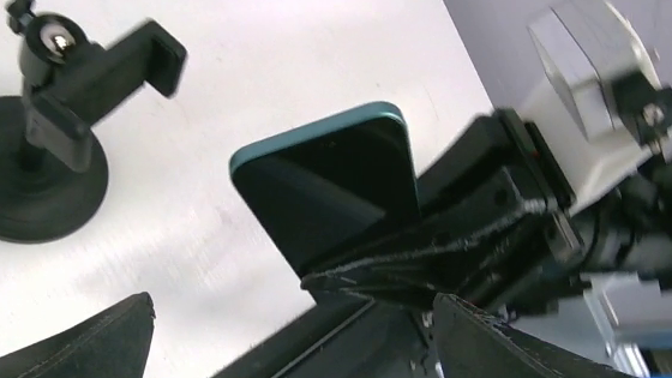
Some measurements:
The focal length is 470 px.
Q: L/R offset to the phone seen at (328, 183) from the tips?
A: Right 1.4 centimeters
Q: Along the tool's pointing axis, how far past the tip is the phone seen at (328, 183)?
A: 6.6 centimeters
